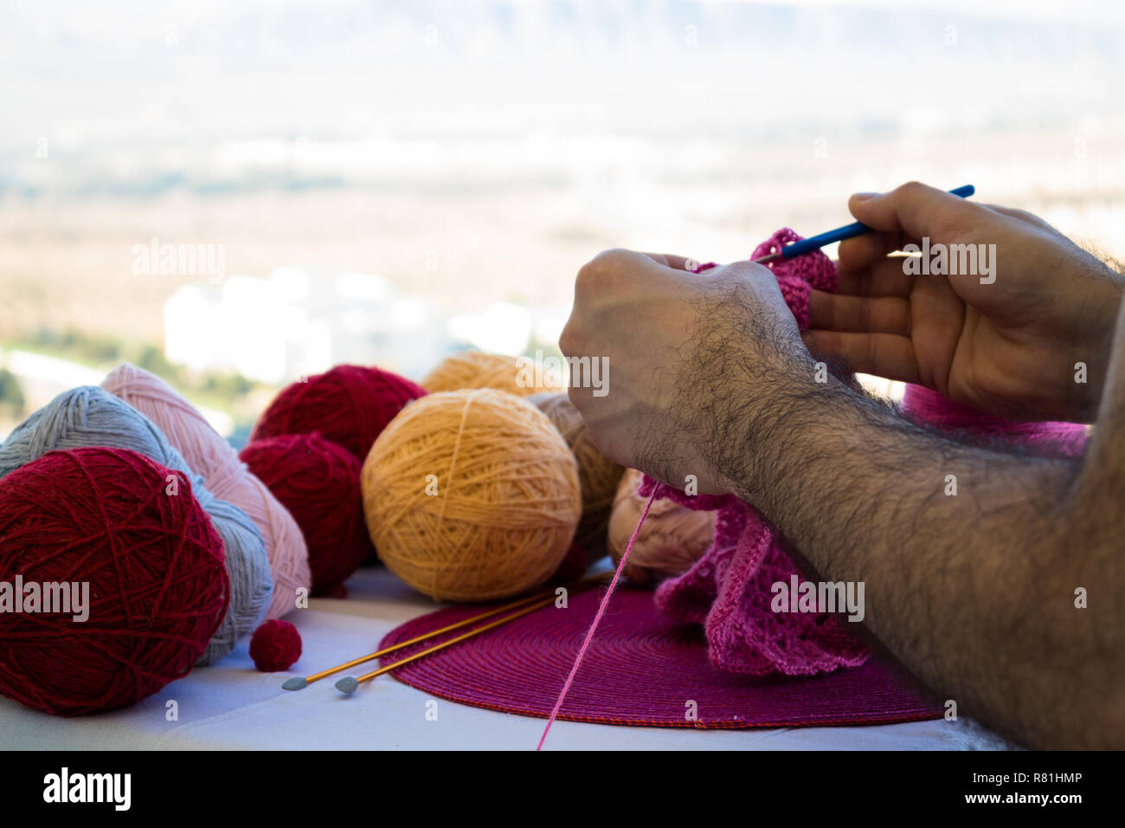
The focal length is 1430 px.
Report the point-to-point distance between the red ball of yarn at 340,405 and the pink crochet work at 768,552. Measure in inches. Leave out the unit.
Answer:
14.5
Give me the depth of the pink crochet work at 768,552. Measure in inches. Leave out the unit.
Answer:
30.7
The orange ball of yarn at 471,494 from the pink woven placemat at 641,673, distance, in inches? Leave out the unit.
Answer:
6.8
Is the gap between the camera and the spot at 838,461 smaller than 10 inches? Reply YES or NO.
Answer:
NO.
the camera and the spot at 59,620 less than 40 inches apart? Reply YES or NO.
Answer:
YES.
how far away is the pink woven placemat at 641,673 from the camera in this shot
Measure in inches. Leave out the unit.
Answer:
30.5
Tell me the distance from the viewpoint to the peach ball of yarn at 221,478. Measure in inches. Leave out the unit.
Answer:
33.5
